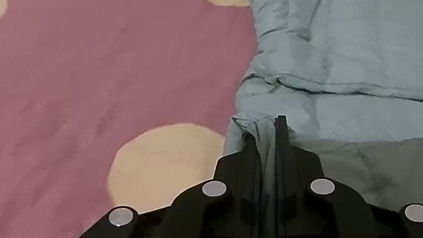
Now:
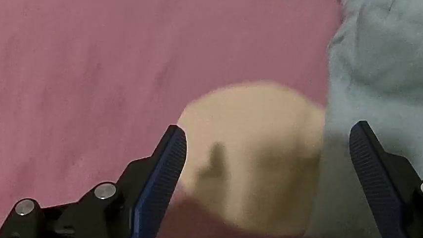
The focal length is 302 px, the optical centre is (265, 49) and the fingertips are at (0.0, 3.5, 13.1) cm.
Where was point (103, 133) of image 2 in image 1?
[60, 174]
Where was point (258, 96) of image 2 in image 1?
[178, 136]
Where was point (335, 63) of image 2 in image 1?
[243, 100]
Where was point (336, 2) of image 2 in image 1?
[254, 39]
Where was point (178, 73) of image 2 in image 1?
[114, 121]
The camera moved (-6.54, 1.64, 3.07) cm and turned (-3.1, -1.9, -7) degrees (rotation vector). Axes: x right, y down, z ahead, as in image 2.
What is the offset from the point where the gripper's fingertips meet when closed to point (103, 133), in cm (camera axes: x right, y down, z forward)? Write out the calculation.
Same point in image 1: (60, 174)
Lens distortion: too large to triangulate
Depth ≈ 16.2 cm
Right of the camera ≈ -10.0 cm
Down from the camera ≈ 5.2 cm
Offset = (right, down, depth) − fingertips = (-10.0, 5.2, 16.2) − (0.0, 3.5, 13.1) = (-10.0, 1.7, 3.1) cm
Would the fingertips close on that exact spot? no
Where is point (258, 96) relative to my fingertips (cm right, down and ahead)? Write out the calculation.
Same point in image 1: (178, 136)
Lens distortion: too large to triangulate
Depth ≈ 20.1 cm
Right of the camera = (x − centre x) × depth / focal length = (258 − 265) × 20.1 / 302 = -0.5 cm
Down from the camera = (y − centre y) × depth / focal length = (96 − 49) × 20.1 / 302 = 3.1 cm
Offset = (right, down, depth) − fingertips = (-0.5, 3.1, 20.1) − (0.0, 3.5, 13.1) = (-0.5, -0.4, 7.0) cm
Would the fingertips close on that exact spot? no
